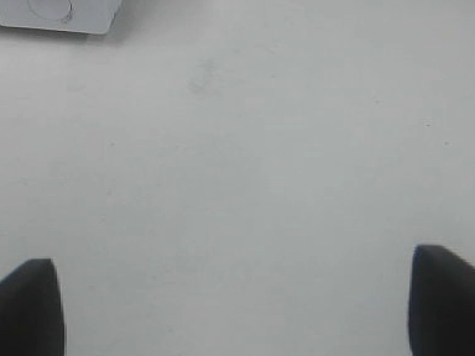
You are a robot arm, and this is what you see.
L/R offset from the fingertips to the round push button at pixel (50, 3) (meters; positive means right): -0.133
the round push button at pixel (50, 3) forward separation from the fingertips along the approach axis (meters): 0.406
